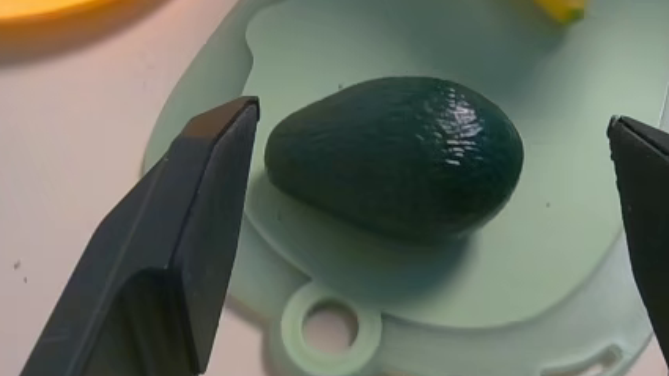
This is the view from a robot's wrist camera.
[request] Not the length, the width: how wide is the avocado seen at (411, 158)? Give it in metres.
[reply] 0.052 m or so.
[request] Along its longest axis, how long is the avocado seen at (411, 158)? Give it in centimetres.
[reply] Maybe 7.6 cm.
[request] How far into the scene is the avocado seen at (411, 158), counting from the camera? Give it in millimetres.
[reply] Roughly 188 mm from the viewpoint.
